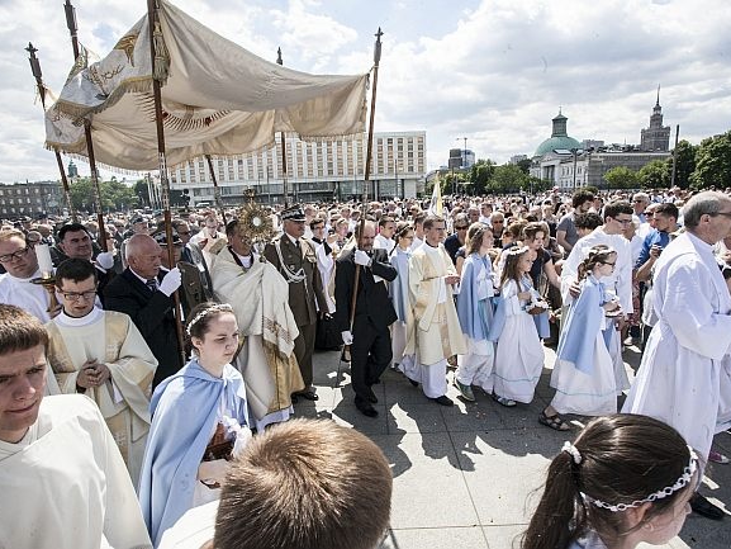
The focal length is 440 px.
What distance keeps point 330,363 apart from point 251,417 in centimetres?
240

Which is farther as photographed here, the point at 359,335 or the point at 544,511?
the point at 359,335

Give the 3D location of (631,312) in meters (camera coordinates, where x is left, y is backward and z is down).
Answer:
(-3.65, -6.11, 0.52)

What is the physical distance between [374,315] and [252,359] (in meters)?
1.49

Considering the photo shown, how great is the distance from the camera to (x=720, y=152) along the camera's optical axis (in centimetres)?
5576

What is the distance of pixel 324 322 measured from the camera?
723cm

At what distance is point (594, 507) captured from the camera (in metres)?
1.50

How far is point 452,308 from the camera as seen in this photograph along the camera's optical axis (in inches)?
217

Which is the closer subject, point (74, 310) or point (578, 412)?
point (74, 310)

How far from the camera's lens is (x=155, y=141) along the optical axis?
5765 millimetres

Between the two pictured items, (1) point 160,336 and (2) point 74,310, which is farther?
(1) point 160,336

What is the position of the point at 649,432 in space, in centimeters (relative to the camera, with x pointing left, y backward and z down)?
(-99, -155, 55)

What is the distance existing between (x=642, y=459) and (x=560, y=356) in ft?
11.3

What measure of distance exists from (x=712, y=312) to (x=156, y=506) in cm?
375

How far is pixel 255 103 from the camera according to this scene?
13.2 ft

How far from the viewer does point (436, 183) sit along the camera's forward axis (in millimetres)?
11725

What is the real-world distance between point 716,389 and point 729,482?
101 cm

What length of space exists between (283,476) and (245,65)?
361 centimetres

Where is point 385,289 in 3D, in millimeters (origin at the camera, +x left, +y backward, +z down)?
(-243, -5326, 183)

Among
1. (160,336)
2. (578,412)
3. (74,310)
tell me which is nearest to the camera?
(74,310)

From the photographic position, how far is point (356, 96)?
486cm

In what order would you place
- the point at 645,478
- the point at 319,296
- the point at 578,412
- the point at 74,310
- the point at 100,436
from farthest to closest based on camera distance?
the point at 319,296, the point at 578,412, the point at 74,310, the point at 100,436, the point at 645,478

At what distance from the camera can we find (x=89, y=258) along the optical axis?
4911 millimetres
